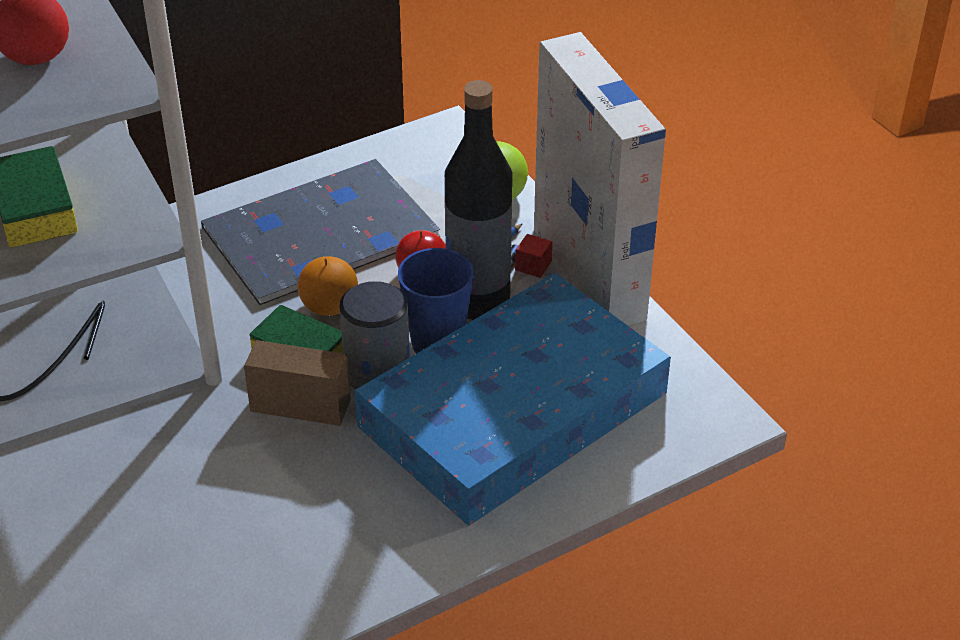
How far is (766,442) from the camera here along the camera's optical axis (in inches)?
67.91

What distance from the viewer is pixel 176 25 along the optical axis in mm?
2093

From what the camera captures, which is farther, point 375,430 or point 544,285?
point 544,285

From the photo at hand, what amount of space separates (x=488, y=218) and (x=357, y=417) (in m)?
0.263

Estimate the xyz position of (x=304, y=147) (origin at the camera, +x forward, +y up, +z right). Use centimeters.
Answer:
(233.3, 25.3, -25.8)

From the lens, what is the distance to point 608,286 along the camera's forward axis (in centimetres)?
180.8

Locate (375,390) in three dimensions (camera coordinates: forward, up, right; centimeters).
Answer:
(169.9, -7.5, -11.2)

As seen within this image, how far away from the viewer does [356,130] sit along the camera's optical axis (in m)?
2.365

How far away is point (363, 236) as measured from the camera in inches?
77.09

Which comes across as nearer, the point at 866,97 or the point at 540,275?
the point at 540,275

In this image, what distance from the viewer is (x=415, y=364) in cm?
172.8

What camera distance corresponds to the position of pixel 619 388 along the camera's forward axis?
5.582 ft

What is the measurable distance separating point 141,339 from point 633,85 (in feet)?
6.245

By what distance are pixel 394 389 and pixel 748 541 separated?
3.431ft

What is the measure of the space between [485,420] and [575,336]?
6.40 inches

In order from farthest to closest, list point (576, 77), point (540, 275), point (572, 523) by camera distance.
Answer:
1. point (540, 275)
2. point (576, 77)
3. point (572, 523)

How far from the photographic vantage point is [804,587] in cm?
249.2
